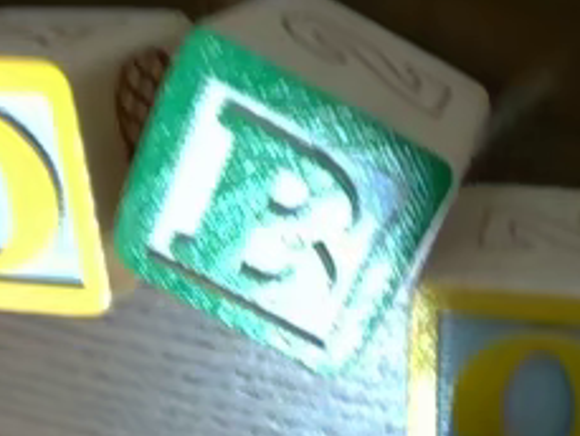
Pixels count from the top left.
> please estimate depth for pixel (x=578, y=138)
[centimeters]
approximately 10.3 cm
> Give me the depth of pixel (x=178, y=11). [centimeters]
approximately 11.6 cm
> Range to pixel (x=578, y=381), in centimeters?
approximately 8.4 cm
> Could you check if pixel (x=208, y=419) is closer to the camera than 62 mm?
nope
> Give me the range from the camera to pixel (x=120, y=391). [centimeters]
approximately 14.6 cm
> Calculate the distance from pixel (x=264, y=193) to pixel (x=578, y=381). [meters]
approximately 0.039 m
